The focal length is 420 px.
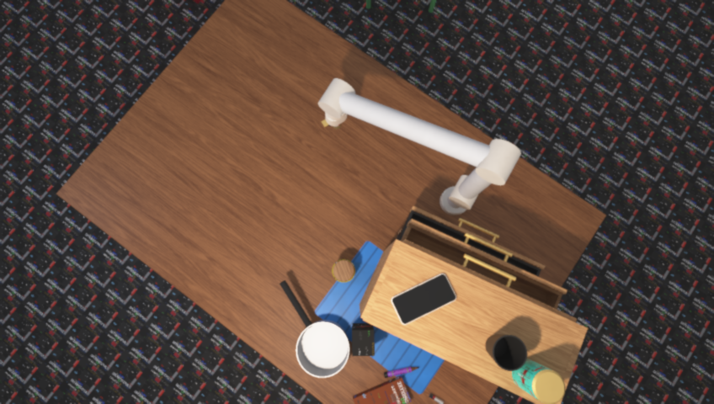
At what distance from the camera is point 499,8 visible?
101.28 inches

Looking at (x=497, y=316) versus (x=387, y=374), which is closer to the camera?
(x=497, y=316)

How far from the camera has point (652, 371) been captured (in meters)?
2.205

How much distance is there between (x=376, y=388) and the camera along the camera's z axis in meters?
1.387

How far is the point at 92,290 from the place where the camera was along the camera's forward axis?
7.451ft

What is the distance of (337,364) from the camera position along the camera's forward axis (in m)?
1.430

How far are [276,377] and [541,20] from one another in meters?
2.552

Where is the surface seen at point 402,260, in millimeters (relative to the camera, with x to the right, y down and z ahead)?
(107, 139, 1007)

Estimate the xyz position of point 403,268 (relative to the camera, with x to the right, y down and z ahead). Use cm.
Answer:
(11.1, 15.9, 100.4)

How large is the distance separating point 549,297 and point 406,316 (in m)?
0.455

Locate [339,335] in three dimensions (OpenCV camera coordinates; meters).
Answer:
(-0.059, 0.456, 1.447)

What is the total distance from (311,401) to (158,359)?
0.828 m

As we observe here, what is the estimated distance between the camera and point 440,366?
143.4cm

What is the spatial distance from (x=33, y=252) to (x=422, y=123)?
233.1 cm

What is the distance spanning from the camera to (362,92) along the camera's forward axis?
1.609 m

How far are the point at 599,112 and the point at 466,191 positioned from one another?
1.686m

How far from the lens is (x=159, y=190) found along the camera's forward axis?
154.0 centimetres

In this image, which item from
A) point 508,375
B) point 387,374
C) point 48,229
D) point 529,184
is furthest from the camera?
point 48,229

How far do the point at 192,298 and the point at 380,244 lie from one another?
68.1 centimetres

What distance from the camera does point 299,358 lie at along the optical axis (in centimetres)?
135.8

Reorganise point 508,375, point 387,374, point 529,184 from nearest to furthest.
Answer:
point 508,375 → point 387,374 → point 529,184

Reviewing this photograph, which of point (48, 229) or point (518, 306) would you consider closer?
point (518, 306)
